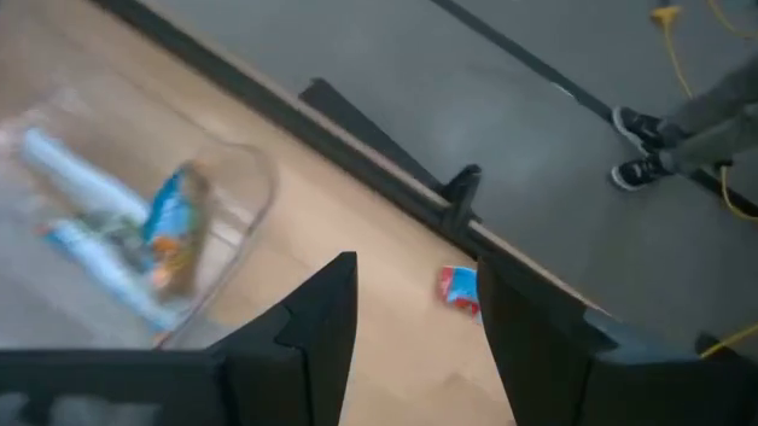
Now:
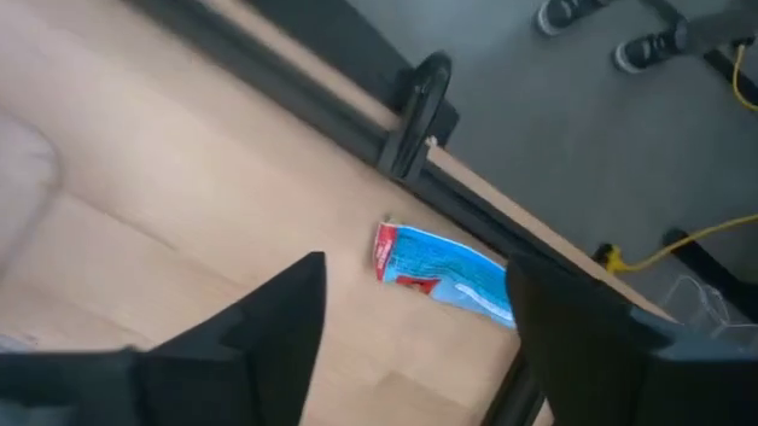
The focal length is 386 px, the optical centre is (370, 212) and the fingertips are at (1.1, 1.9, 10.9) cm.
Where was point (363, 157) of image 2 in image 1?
[430, 225]
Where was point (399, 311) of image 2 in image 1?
[458, 327]
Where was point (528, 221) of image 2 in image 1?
[539, 270]
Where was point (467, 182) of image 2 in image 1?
[496, 242]
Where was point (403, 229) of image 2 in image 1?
[457, 269]
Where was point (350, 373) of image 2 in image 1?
[425, 373]
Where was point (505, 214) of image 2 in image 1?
[522, 262]
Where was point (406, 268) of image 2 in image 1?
[461, 295]
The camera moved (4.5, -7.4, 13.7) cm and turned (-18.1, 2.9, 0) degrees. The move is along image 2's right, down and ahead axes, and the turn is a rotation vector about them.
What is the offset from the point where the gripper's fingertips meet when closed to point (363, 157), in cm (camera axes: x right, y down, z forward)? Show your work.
Same point in image 1: (430, 225)
Lens distortion: small
With the camera's turn undone = (430, 225) rotated by (18.1, -2.9, 0) degrees = (412, 100)
Parallax in y = 100 − 157 = -57 px
Pixels from centre = 100 − 212 = -112 px
Depth = (focal length × move down − pixels from centre × move ahead) / parallax = (386 × (-7.4) − (-112) × 13.7) / (-57) = (-2856.4 − (-1534.4)) / (-57) = -1322 / (-57) = 23.2 cm
Right of the camera = (x − centre x) × depth / focal length = (363 − 370) × 23.2 / 386 = -0.4 cm
Down from the camera = (y − centre y) × depth / focal length = (157 − 212) × 23.2 / 386 = -3.3 cm
From the fingertips = (right, down, depth) − fingertips = (-0.4, -3.3, 23.2) − (1.1, 1.9, 10.9) = (-1.5, -5.2, 12.3) cm
Between the fingers? no
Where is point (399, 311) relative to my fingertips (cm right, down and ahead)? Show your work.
Same point in image 1: (458, 327)
Lens distortion: small
With the camera's turn undone = (458, 327) rotated by (18.1, -2.9, 0) degrees = (434, 201)
Parallax in y = 201 − 311 = -110 px
Pixels from centre = 201 − 212 = -11 px
Depth = (focal length × move down − pixels from centre × move ahead) / parallax = (386 × (-7.4) − (-11) × 13.7) / (-110) = (-2856.4 − (-150.7)) / (-110) = -2705.7 / (-110) = 24.6 cm
Right of the camera = (x − centre x) × depth / focal length = (399 − 370) × 24.6 / 386 = 1.8 cm
Down from the camera = (y − centre y) × depth / focal length = (311 − 212) × 24.6 / 386 = 6.3 cm
From the fingertips = (right, down, depth) − fingertips = (1.8, 6.3, 24.6) − (1.1, 1.9, 10.9) = (0.7, 4.4, 13.7) cm
Between the fingers? no
